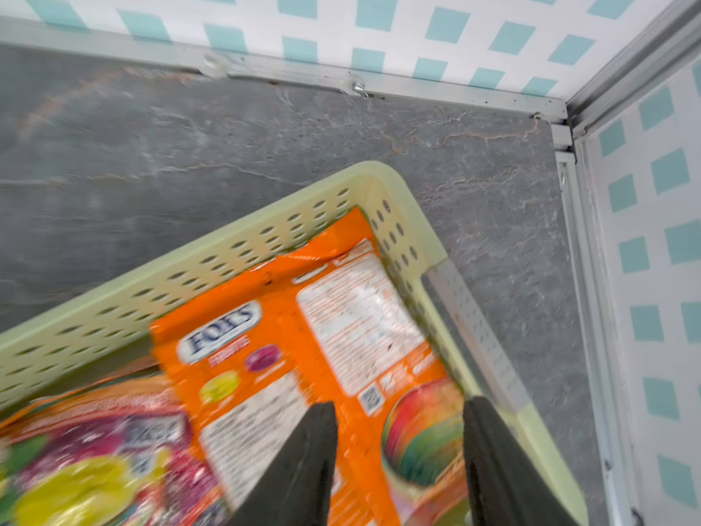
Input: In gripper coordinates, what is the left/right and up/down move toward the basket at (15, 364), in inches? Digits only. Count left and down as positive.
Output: [+6.6, +0.8]
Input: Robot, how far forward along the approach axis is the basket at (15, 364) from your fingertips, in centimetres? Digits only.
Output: 4.1
